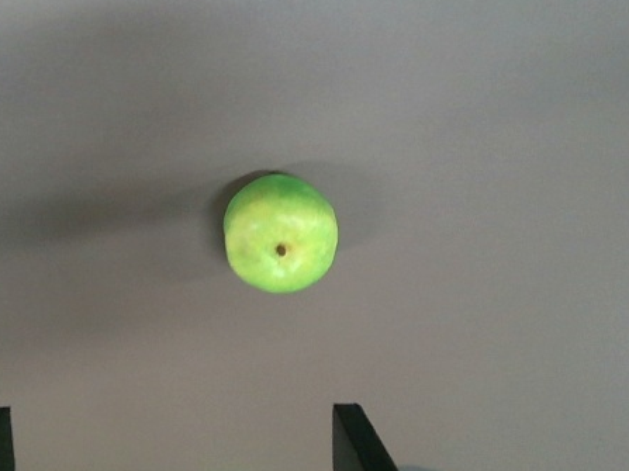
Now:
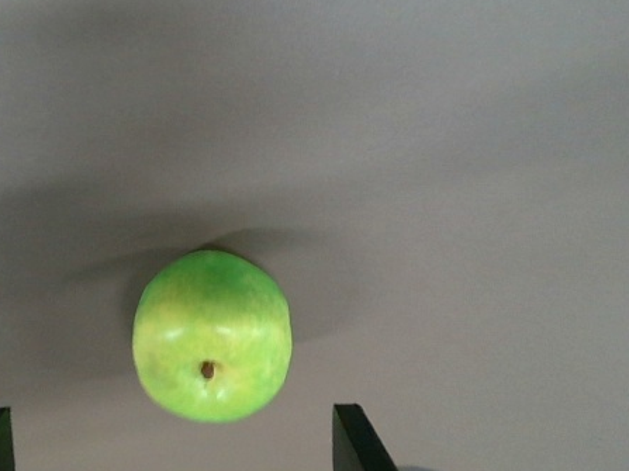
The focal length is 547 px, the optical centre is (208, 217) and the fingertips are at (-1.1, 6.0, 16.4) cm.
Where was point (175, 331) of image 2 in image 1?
[261, 220]
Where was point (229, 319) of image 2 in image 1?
[298, 210]
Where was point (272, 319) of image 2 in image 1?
[326, 213]
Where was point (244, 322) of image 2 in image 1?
[308, 213]
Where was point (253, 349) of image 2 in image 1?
[315, 232]
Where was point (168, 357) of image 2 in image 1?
[255, 239]
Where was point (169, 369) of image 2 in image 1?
[256, 248]
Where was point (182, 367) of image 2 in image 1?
[264, 247]
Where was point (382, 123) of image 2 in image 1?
[399, 87]
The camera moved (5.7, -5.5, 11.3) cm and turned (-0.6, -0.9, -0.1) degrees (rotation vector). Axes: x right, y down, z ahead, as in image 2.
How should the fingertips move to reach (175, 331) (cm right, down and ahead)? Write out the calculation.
In image 1: (261, 220)
Lens distortion: small
Corrected for the turn = (261, 220) rotated by (0.6, 0.9, 0.1) degrees = (270, 214)
Parallax in y = 214 − 331 = -117 px
Pixels from centre = 214 − 217 = -3 px
Depth = (focal length × move down − pixels from centre × move ahead) ÷ parallax = (547 × (-5.5) − (-3) × 11.3) ÷ (-117) = (-3008.5 − (-33.9)) ÷ (-117) = -2974.6 ÷ (-117) = 25.4 cm
Right of the camera = (x − centre x) × depth ÷ focal length = (175 − 208) × 25.4 ÷ 547 = -1.5 cm
Down from the camera = (y − centre y) × depth ÷ focal length = (331 − 217) × 25.4 ÷ 547 = 5.3 cm
Offset = (right, down, depth) − fingertips = (-1.5, 5.3, 25.4) − (-1.1, 6.0, 16.4) = (-0.4, -0.7, 9.0) cm
Between the fingers? no
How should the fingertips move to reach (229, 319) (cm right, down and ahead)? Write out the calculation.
In image 1: (298, 210)
Lens distortion: small
Corrected for the turn = (298, 210) rotated by (0.6, 0.9, 0.1) degrees = (307, 204)
Parallax in y = 204 − 319 = -115 px
Pixels from centre = 204 − 217 = -13 px
Depth = (focal length × move down − pixels from centre × move ahead) ÷ parallax = (547 × (-5.5) − (-13) × 11.3) ÷ (-115) = (-3008.5 − (-146.9)) ÷ (-115) = -2861.6 ÷ (-115) = 24.9 cm
Right of the camera = (x − centre x) × depth ÷ focal length = (229 − 208) × 24.9 ÷ 547 = 1.0 cm
Down from the camera = (y − centre y) × depth ÷ focal length = (319 − 217) × 24.9 ÷ 547 = 4.6 cm
Offset = (right, down, depth) − fingertips = (1.0, 4.6, 24.9) − (-1.1, 6.0, 16.4) = (2.1, -1.4, 8.5) cm
Between the fingers? no
